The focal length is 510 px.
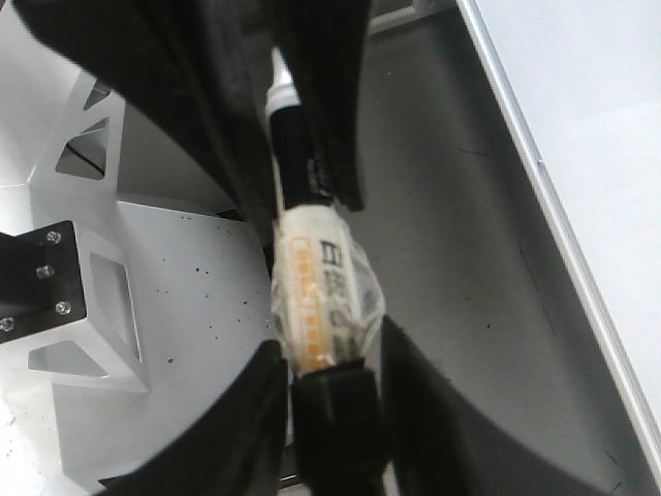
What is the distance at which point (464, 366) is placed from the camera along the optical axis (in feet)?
3.389

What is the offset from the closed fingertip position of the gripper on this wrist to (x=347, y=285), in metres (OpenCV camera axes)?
(0.002, -0.020, 0.003)

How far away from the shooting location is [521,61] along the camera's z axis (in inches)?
16.42

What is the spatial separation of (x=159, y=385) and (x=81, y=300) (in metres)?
0.241

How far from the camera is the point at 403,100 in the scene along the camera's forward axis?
3.898 ft

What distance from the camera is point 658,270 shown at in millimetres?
340

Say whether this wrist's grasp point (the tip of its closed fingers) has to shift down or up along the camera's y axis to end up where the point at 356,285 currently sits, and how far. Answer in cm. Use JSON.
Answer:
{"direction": "up", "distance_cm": 2.0}

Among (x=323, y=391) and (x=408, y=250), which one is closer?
(x=323, y=391)

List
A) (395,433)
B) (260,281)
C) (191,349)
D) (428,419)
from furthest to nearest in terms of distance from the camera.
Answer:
(260,281) → (191,349) → (395,433) → (428,419)

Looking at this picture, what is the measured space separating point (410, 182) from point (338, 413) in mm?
1066

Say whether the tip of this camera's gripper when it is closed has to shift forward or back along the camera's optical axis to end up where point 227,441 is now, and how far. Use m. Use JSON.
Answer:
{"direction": "back", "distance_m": 0.044}

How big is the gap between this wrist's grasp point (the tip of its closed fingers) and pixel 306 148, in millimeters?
55

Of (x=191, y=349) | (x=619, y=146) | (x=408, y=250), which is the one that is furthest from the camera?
(x=408, y=250)

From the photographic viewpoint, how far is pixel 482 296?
1061 mm

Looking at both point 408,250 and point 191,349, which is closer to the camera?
point 191,349

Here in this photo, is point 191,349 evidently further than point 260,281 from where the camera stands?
No

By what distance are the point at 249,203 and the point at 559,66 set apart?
0.351m

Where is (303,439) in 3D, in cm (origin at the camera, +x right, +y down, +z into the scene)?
(-0.5, 4.1, 10.3)

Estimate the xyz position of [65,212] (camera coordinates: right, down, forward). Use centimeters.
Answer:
(-26.2, -2.4, 51.3)

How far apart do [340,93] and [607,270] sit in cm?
34.2

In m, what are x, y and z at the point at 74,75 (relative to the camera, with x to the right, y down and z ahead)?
(-0.221, -0.140, 0.449)

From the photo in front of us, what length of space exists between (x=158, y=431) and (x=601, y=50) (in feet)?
1.719

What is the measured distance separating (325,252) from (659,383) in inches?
13.31

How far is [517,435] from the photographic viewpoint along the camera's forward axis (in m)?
0.990

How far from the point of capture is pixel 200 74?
97 millimetres

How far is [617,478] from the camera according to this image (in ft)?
3.105

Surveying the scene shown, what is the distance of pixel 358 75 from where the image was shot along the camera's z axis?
0.324 ft
